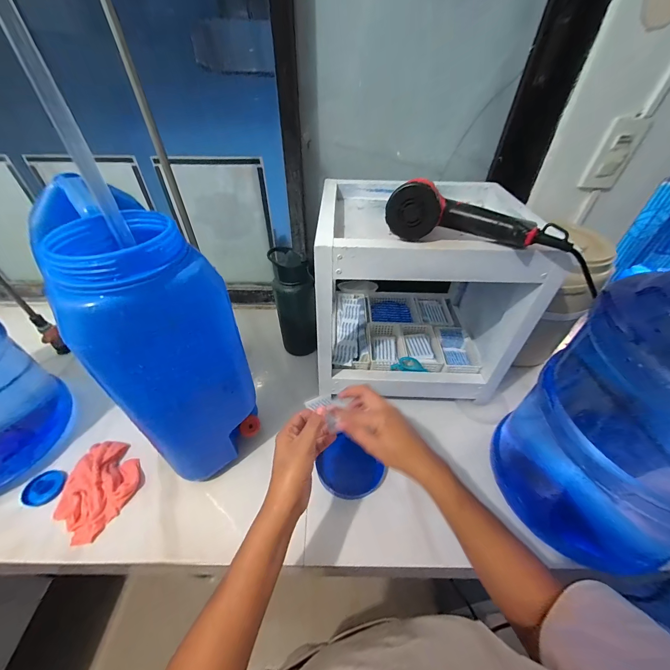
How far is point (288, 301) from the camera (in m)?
0.63
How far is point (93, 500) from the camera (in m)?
0.49
